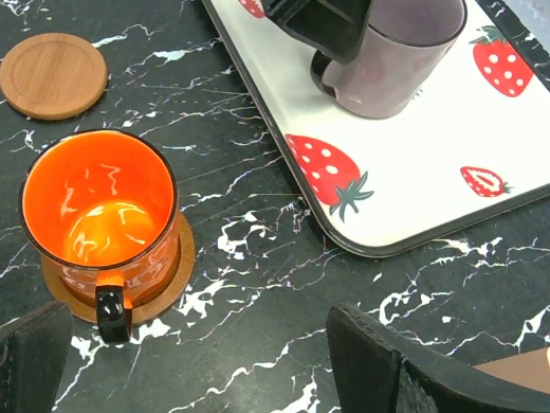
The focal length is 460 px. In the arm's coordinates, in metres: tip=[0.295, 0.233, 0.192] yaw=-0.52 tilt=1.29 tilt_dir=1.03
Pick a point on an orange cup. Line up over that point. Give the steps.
Orange cup: pixel (99, 203)
Spot straight below the gripper: (189, 389)
Offset right in the image ≈ -0.065 m
Offset up in the image ≈ 0.124 m
Image right, in the arm's axes = (cos(yaw), sin(yaw)) = (cos(-0.52), sin(-0.52)) = (0.868, -0.497)
Image up, in the arm's axes = (-sin(yaw), cos(yaw)) = (0.497, 0.868)
Move = offset right × image right + offset up × image up = -0.065 × (0.868, -0.497) + 0.124 × (0.497, 0.868) = (0.005, 0.140) m
Target = tip + move = (0.295, 0.233) + (0.005, 0.140) = (0.300, 0.373) m
Length of the move = √(0.005² + 0.140²) = 0.140 m
Already lined up (within 0.02 m)? 0.140 ≥ 0.02, so no
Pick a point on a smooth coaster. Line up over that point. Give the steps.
Smooth coaster: pixel (53, 69)
Spot straight below the gripper: (189, 389)
Offset right in the image ≈ -0.121 m
Offset up in the image ≈ 0.263 m
Image right, in the arm's axes = (cos(yaw), sin(yaw)) = (cos(-0.52), sin(-0.52)) = (0.868, -0.497)
Image up, in the arm's axes = (-sin(yaw), cos(yaw)) = (0.497, 0.868)
Move = offset right × image right + offset up × image up = -0.121 × (0.868, -0.497) + 0.263 × (0.497, 0.868) = (0.026, 0.288) m
Target = tip + move = (0.295, 0.233) + (0.026, 0.288) = (0.321, 0.521) m
Length of the move = √(0.026² + 0.288²) = 0.289 m
Already lined up (within 0.02 m)? 0.289 ≥ 0.02, so no
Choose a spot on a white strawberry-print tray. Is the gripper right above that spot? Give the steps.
White strawberry-print tray: pixel (408, 175)
Spot straight below the gripper: (189, 389)
Offset right in the image ≈ 0.180 m
Offset up in the image ≈ 0.172 m
Image right, in the arm's axes = (cos(yaw), sin(yaw)) = (cos(-0.52), sin(-0.52)) = (0.868, -0.497)
Image up, in the arm's axes = (-sin(yaw), cos(yaw)) = (0.497, 0.868)
Move = offset right × image right + offset up × image up = 0.180 × (0.868, -0.497) + 0.172 × (0.497, 0.868) = (0.242, 0.060) m
Target = tip + move = (0.295, 0.233) + (0.242, 0.060) = (0.537, 0.293) m
Length of the move = √(0.242² + 0.060²) = 0.249 m
Lined up (within 0.02 m)? 0.249 ≥ 0.02, so no
